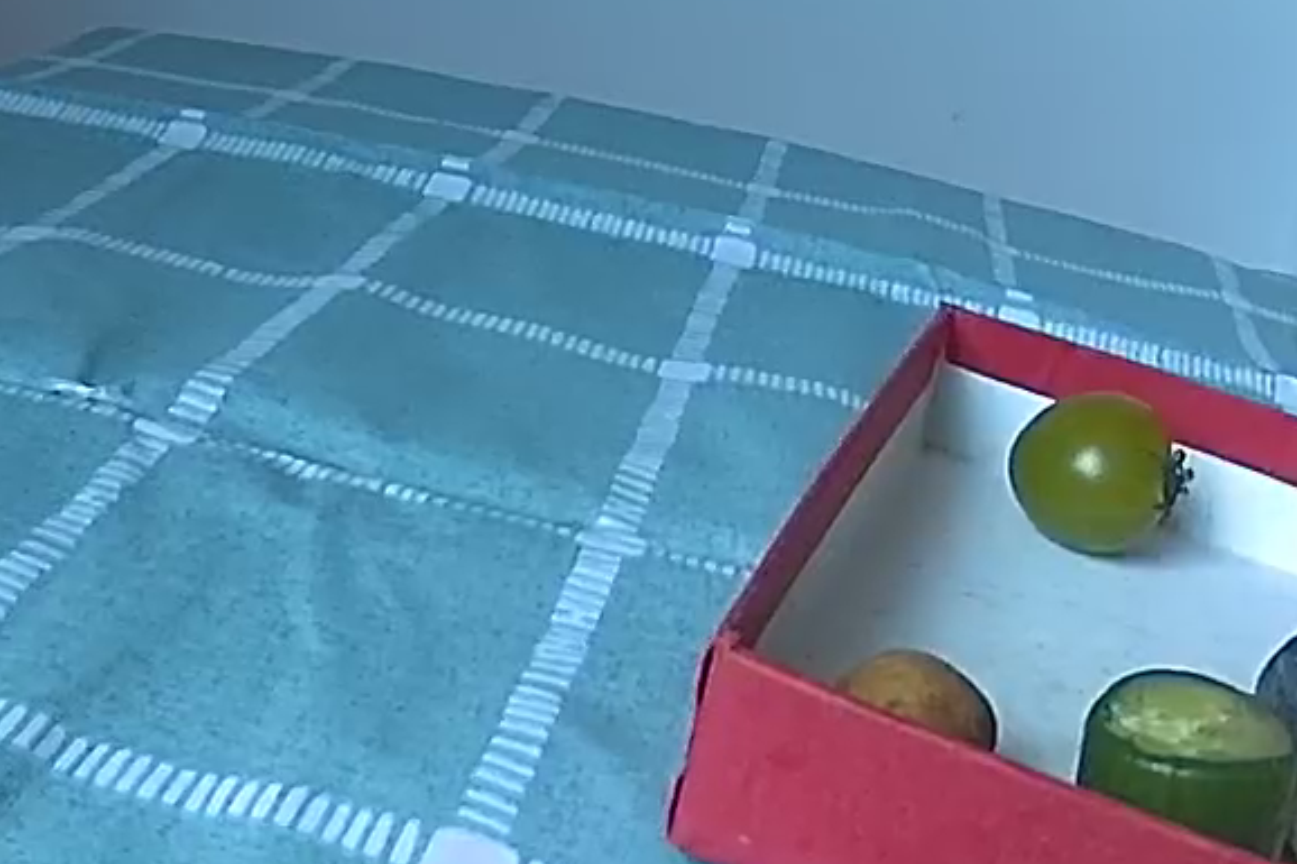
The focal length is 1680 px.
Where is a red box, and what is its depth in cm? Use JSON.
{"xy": [945, 844], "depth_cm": 21.6}
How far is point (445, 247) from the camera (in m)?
0.467
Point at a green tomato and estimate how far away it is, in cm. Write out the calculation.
Position in the image: (1093, 461)
Endpoints: (1039, 415), (1154, 529)
Size in the image = √((1154 - 1039)² + (529 - 415)²) = 162 px
True size ≈ 3.4 cm
Depth = focal length · true size / size in the image = 1680 · 3.4 / 162 = 35.3 cm
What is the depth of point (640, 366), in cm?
40.6
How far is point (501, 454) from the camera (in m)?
0.347
